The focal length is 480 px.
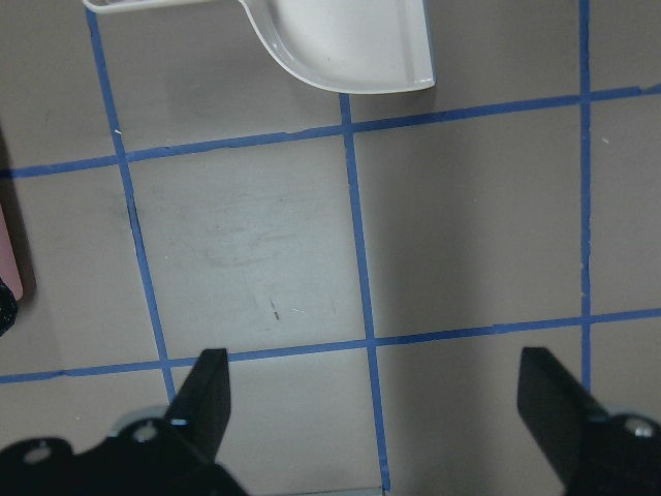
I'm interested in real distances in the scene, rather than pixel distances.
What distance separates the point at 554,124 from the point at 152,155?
1.378 ft

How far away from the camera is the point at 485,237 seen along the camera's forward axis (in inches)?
19.98

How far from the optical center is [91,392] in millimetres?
542

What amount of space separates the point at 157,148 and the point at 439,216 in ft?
1.007

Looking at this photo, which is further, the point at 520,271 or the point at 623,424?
the point at 520,271

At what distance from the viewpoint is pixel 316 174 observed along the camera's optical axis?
505mm

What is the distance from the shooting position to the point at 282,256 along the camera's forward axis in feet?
1.695

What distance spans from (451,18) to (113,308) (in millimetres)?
472

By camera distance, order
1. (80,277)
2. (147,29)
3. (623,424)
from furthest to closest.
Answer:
(80,277), (147,29), (623,424)

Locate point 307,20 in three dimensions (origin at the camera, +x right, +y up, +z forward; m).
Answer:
(-0.027, 0.221, 0.466)

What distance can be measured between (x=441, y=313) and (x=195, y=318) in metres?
0.270

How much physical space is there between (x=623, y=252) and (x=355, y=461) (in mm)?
371

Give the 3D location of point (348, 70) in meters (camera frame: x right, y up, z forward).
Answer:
(0.013, 0.174, 0.471)

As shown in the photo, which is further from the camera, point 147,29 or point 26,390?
point 26,390

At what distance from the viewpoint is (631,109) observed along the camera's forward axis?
1.600 ft

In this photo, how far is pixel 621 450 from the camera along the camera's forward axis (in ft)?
0.301

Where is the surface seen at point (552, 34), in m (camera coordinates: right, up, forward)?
(0.219, 0.215, 0.481)

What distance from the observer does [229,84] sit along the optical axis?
497 mm

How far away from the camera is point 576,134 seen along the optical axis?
0.492 metres

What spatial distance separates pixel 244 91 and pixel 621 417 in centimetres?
47.1

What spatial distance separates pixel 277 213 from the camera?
1.679ft

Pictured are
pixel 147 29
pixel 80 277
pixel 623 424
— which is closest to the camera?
pixel 623 424

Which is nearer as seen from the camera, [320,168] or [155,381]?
[320,168]
